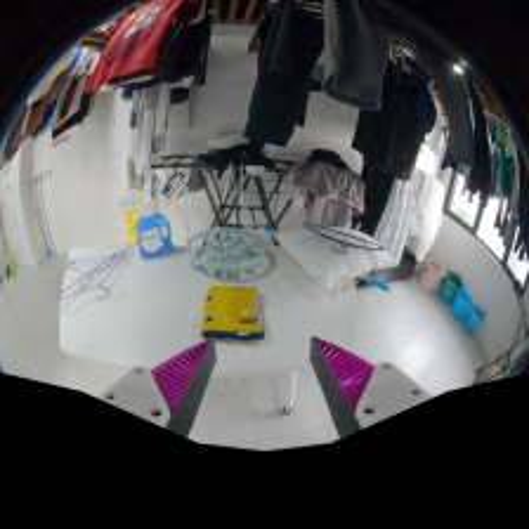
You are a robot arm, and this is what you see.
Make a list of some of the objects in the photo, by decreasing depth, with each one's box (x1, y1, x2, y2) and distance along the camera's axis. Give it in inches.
- pink bucket: [418, 260, 446, 293]; 81.3 in
- black folding drying rack: [154, 156, 295, 231]; 71.0 in
- yellow bottle: [125, 208, 142, 246]; 58.8 in
- blue detergent bottle: [137, 201, 172, 260]; 28.7 in
- yellow folded cloth: [201, 286, 262, 333]; 22.6 in

